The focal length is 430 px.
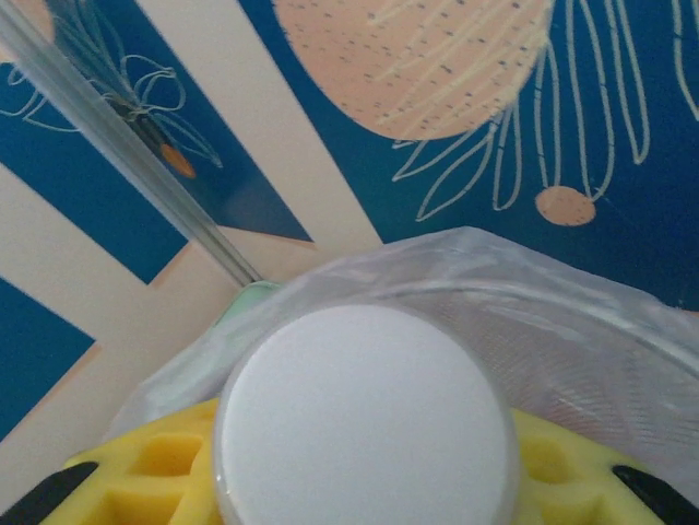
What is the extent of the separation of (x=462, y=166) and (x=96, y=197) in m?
0.543

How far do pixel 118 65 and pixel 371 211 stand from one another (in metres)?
0.328

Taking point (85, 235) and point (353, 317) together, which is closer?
point (353, 317)

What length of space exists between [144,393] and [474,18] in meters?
0.236

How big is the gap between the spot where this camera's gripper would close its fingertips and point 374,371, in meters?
0.037

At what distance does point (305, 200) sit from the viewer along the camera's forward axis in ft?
1.530

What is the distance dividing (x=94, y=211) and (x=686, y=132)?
26.25 inches

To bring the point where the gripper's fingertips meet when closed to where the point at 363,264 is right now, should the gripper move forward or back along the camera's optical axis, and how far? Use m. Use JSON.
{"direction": "forward", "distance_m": 0.099}

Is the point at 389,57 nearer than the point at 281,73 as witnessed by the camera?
Yes

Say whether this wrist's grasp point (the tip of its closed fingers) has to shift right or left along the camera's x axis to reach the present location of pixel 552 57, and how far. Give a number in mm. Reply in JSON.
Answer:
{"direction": "right", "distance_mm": 97}

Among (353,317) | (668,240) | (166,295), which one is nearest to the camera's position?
(353,317)

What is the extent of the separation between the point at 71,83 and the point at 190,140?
0.190 metres

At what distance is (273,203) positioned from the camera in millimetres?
518

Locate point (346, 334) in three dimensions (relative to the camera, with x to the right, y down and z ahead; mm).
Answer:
(0, 11, 65)

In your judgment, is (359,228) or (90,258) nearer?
(359,228)

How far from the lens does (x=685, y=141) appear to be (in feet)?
0.653

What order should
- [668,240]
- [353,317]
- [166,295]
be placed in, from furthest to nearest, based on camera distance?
[166,295], [668,240], [353,317]

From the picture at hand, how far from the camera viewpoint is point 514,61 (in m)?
0.215

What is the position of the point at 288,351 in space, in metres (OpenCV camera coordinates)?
(-0.009, 0.013, 0.064)

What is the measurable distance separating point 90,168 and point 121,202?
62 millimetres

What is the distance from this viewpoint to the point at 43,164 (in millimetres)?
562

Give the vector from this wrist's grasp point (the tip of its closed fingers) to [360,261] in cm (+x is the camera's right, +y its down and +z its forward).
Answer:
(0.5, -3.4, 10.0)

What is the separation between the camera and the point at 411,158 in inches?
12.47

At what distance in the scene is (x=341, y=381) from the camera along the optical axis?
61 millimetres

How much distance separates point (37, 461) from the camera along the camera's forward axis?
1.997ft

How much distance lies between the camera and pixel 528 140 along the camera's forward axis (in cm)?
24.8

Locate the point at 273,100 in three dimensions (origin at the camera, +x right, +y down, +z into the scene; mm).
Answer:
(-62, -136, 358)
